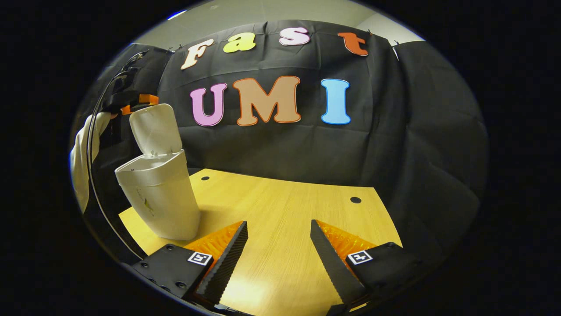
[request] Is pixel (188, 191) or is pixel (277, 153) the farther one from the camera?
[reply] Pixel (277, 153).
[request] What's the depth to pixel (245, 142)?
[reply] 73.8 cm.
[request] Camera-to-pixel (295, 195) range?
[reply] 58.5 cm.
